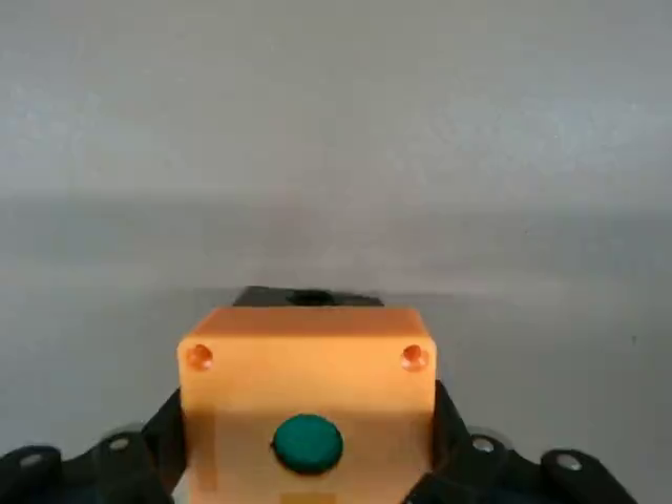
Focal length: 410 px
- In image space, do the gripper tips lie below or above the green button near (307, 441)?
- In the image, the gripper tips are above the green button near (307, 441).
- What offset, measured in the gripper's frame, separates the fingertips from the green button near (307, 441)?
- Seen from the gripper's frame, the fingertips reach the green button near (307, 441) by moving 0.0 inches left, 0.1 inches down and 1.3 inches back.
